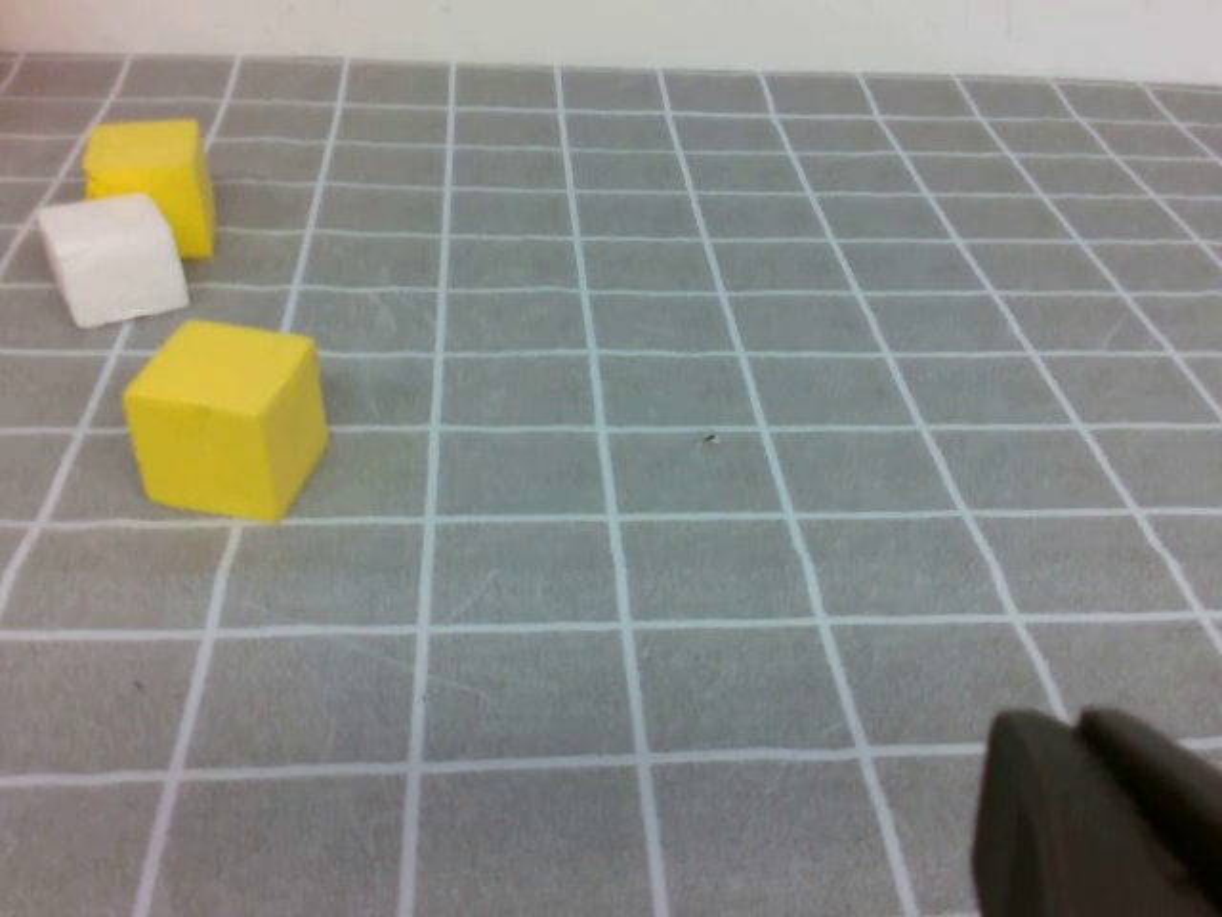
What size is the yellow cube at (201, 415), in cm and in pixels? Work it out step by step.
Physical size: about 5.4 cm
Endpoints: (125, 404), (327, 435)
Apparent size = sqrt((327 - 125)^2 + (435 - 404)^2) = 204 px
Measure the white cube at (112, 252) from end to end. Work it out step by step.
Physical size: about 3.7 cm
Endpoints: (101, 200), (126, 318)
Apparent size = sqrt((126 - 101)^2 + (318 - 200)^2) = 121 px
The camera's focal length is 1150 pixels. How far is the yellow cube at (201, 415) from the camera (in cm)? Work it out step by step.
Depth = focal length * physical size / apparent size = 1150 * 5.4 / 204 = 30.4 cm
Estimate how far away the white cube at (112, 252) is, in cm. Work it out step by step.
Depth = focal length * physical size / apparent size = 1150 * 3.7 / 121 = 35.2 cm
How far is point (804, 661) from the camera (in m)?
0.274
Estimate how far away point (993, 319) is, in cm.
40.0
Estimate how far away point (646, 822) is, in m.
0.238
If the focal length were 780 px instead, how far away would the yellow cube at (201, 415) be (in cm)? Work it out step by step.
Depth = focal length * physical size / apparent size = 780 * 5.4 / 204 = 20.6 cm
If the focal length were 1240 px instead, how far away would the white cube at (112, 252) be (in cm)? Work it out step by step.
Depth = focal length * physical size / apparent size = 1240 * 3.7 / 121 = 37.9 cm
